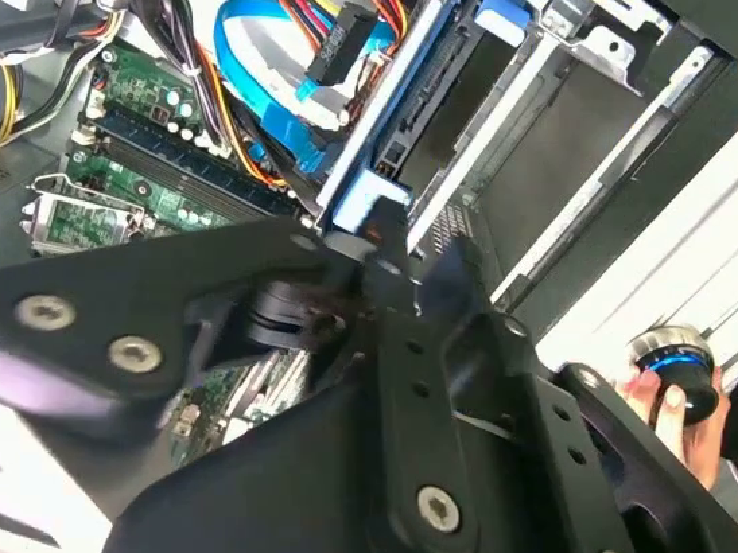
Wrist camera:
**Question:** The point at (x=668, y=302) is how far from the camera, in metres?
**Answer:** Maybe 0.410 metres.

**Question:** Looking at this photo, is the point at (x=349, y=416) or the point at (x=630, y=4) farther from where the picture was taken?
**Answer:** It's the point at (x=630, y=4).

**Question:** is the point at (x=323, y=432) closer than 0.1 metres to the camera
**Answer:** yes

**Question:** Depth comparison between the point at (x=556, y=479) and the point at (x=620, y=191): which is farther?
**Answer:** The point at (x=620, y=191) is further away.

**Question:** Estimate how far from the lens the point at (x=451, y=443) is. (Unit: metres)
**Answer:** Looks like 0.073 metres.

